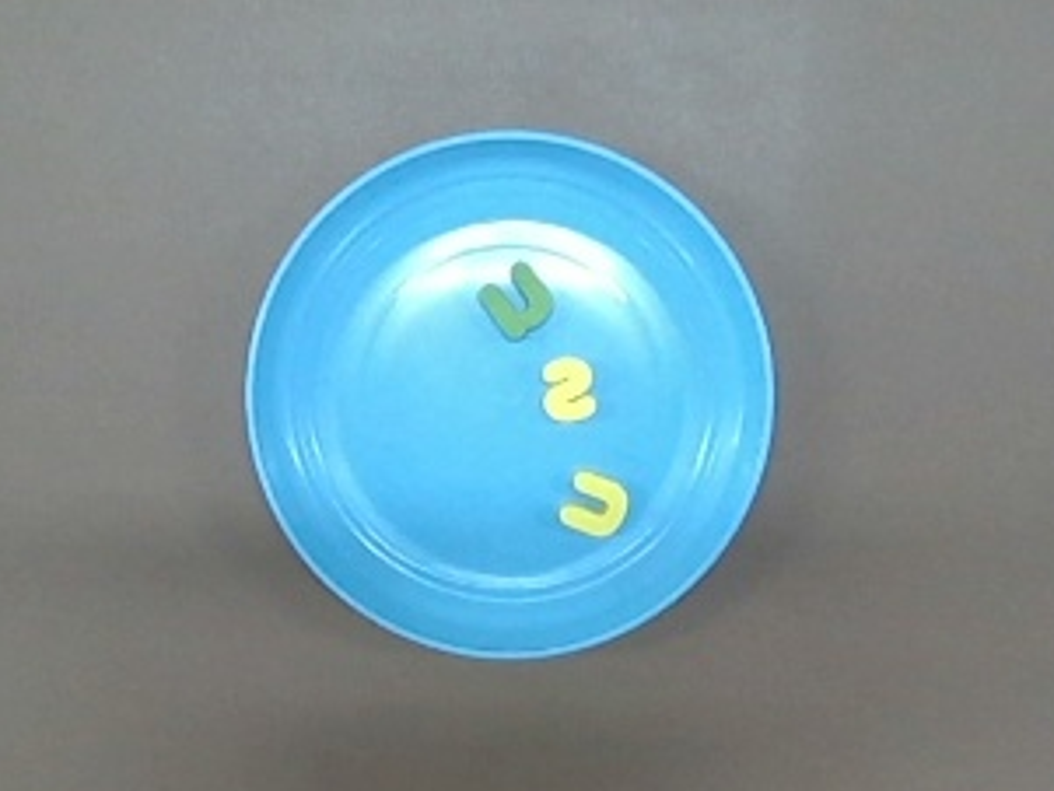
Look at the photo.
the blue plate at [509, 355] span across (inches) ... 7.7
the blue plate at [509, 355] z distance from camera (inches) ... 20.5
